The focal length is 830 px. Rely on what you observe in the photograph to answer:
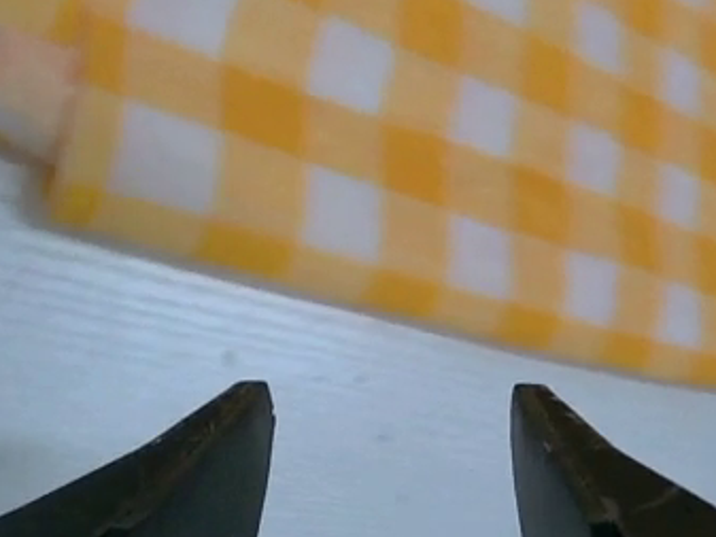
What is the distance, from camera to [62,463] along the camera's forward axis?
0.687 ft

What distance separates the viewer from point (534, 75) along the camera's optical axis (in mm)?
296

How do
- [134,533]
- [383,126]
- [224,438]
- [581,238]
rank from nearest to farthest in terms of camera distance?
[134,533] → [224,438] → [383,126] → [581,238]

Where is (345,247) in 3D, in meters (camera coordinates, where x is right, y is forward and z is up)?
(-0.003, 0.238, 0.006)

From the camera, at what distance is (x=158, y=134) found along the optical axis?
0.696 ft

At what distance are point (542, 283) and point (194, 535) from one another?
7.65 inches

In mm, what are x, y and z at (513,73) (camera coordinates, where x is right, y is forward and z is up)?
(54, 290, 68)

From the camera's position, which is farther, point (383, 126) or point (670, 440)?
point (670, 440)

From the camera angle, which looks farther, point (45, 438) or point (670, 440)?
point (670, 440)

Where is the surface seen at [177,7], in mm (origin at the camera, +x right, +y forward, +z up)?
(-47, 229, 69)

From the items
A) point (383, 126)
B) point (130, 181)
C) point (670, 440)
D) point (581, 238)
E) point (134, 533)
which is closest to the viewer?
point (134, 533)

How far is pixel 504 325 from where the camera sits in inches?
10.73

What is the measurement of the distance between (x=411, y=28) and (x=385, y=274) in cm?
8.2

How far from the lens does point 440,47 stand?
0.274 meters

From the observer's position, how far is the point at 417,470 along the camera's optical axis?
26.5 cm

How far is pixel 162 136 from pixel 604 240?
0.166m

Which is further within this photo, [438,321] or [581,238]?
[581,238]

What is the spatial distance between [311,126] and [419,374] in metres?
0.086

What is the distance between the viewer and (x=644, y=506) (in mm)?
86

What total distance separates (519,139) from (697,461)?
6.52 inches

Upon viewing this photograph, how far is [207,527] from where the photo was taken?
4.41 inches

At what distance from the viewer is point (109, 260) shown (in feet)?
0.725

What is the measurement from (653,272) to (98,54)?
21.1cm
